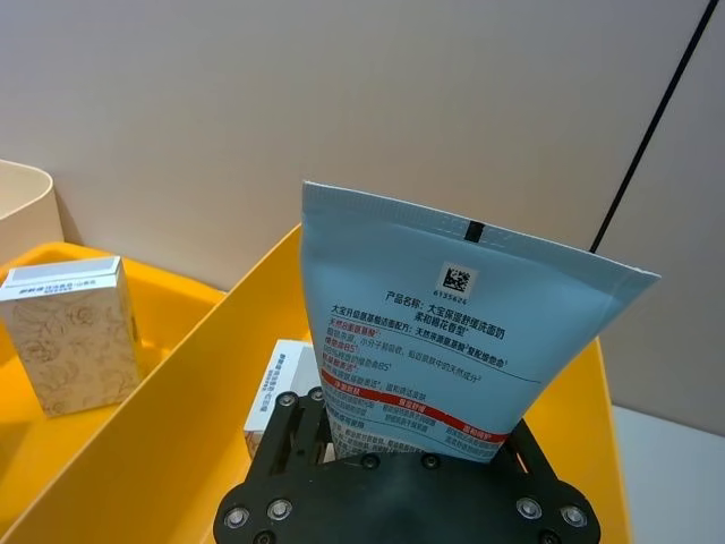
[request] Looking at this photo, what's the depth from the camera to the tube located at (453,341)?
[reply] The camera is 4.1 inches from the tube located at (453,341).
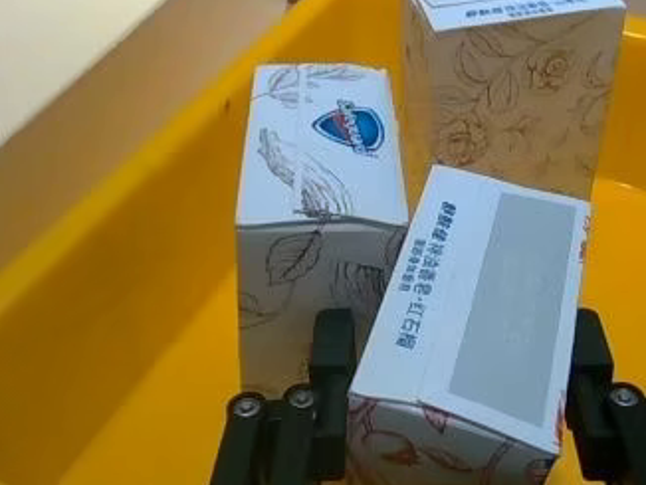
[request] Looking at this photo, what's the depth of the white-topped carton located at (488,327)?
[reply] The camera is 5.8 inches from the white-topped carton located at (488,327).
